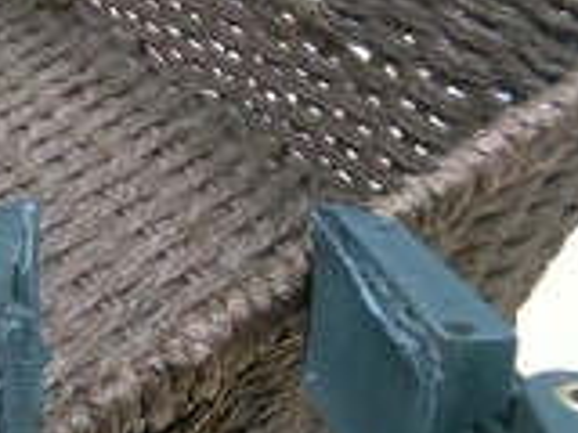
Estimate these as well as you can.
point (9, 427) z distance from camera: 7.4 cm
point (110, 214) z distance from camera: 26.4 cm
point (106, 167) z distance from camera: 27.8 cm
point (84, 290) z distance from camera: 24.0 cm
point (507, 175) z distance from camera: 13.9 cm
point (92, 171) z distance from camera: 27.6 cm
